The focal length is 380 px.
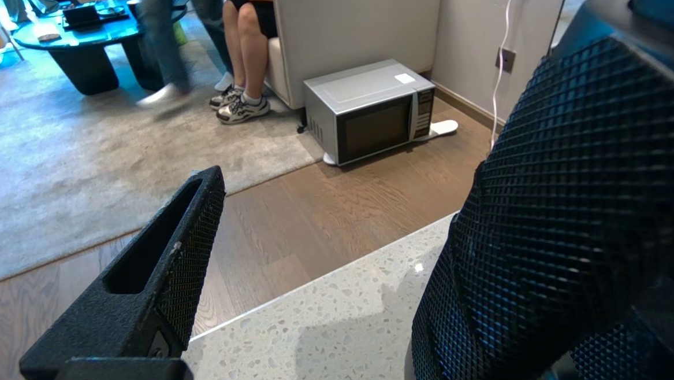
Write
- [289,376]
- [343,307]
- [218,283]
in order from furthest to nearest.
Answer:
[218,283], [343,307], [289,376]

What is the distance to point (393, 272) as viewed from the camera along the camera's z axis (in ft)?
0.73

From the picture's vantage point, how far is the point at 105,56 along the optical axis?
211.0 centimetres

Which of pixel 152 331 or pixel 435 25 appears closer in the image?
pixel 152 331

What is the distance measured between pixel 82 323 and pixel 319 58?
1.69 meters

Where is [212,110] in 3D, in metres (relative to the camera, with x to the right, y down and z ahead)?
(-0.669, -0.433, 2.008)

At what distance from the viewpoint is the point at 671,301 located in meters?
0.07

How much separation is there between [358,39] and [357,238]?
37.62 inches

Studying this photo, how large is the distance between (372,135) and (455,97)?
0.62 m

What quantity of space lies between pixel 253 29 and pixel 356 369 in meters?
1.67

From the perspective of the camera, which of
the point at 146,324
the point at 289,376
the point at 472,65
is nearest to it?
the point at 146,324

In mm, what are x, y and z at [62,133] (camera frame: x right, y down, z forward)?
(-1434, -293, 1915)

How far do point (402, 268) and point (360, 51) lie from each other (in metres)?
1.67

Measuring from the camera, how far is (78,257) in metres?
1.30

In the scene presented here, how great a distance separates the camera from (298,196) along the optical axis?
145.9cm

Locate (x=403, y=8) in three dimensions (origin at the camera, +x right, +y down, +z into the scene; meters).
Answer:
(0.319, -0.855, 1.751)

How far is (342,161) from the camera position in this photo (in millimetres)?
1535

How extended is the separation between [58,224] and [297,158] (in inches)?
38.59

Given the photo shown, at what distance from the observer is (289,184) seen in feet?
4.97

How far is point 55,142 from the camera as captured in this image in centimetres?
186.3

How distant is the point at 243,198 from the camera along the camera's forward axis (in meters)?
1.47

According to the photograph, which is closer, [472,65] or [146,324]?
[146,324]

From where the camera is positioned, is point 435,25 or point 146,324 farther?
point 435,25
